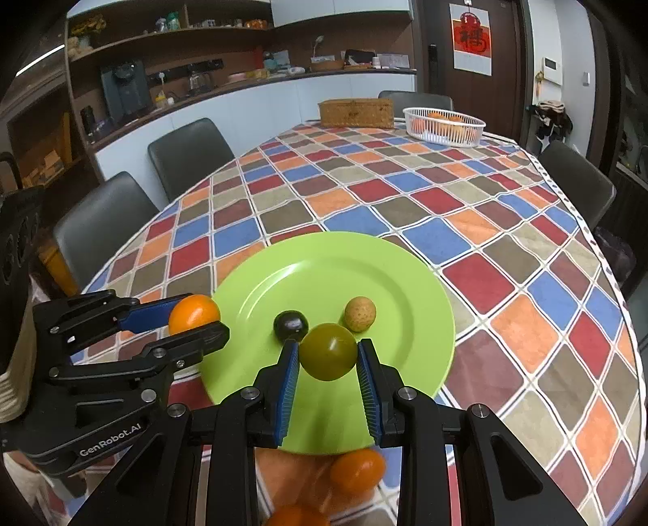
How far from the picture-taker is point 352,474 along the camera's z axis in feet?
0.365

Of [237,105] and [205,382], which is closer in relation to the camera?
[205,382]

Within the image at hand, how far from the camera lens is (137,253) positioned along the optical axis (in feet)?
1.158

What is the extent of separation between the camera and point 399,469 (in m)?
0.127

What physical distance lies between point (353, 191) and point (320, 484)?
1.253ft

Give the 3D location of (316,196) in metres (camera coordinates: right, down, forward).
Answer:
(-0.017, -0.132, 0.385)

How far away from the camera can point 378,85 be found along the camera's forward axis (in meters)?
1.347

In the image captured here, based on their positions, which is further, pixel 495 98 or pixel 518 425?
pixel 495 98

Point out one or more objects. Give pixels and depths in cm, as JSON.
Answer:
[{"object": "round olive-green fruit", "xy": [329, 357], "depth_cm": 10.9}, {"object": "dark plum", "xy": [290, 325], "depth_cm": 19.1}, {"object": "small tan fruit", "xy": [359, 308], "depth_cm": 19.3}, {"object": "wicker box", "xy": [355, 112], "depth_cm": 69.7}]

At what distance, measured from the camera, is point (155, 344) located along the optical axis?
102mm

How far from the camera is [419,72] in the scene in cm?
129.6

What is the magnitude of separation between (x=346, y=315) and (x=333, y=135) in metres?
0.661

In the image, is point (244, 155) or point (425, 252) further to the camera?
point (244, 155)

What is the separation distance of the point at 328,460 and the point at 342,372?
0.082 meters

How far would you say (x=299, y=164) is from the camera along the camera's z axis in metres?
0.507

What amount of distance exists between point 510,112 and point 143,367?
2504 millimetres

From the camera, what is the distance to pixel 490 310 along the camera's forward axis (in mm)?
204

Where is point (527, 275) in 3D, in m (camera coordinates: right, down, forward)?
(0.236, -0.004, 0.226)
